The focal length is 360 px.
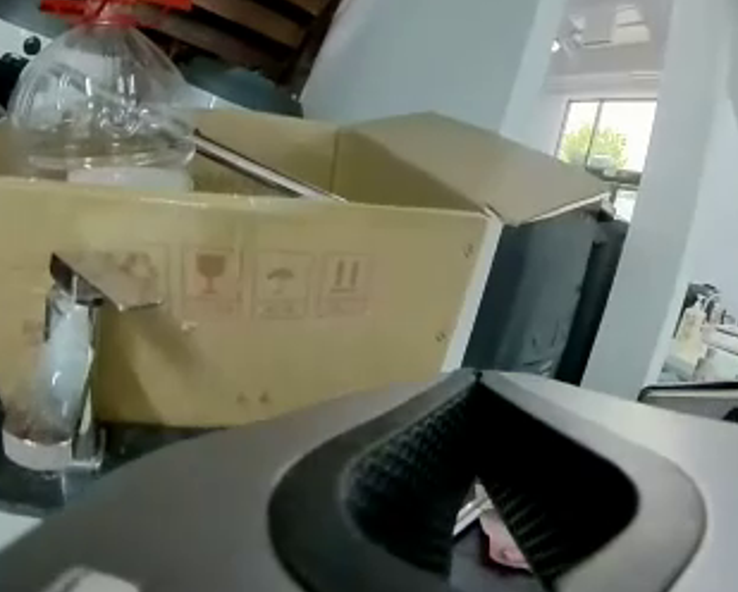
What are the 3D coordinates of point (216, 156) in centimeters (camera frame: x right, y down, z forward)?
(-24.8, -20.6, 54.2)

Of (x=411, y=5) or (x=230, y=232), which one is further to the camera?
(x=411, y=5)

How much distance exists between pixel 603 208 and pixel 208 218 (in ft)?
3.673

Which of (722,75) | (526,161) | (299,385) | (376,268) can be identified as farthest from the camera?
(722,75)

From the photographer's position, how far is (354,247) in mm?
342

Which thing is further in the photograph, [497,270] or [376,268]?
[497,270]

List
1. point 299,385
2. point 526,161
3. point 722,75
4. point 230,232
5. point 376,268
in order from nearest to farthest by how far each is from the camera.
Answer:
point 230,232 < point 376,268 < point 299,385 < point 526,161 < point 722,75

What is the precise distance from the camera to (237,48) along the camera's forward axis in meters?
1.711

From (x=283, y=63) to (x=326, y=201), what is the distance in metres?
2.027

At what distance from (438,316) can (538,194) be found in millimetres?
219

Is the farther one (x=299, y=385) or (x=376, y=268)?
(x=299, y=385)

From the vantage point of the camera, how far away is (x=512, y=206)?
1.363 ft

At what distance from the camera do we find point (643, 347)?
107.1cm

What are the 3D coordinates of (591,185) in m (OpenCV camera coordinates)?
(0.342, -0.164, 0.468)

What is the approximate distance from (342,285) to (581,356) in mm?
1377

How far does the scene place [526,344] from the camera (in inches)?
39.49

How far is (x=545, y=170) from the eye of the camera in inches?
19.93

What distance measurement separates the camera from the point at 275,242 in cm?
31.6

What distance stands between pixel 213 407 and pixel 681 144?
59.72 inches

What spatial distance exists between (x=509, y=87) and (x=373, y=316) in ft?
1.974

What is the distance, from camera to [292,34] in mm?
1624

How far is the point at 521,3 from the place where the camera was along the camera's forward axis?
0.611 metres

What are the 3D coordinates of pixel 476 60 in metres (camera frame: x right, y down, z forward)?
(0.245, -0.582, 0.739)
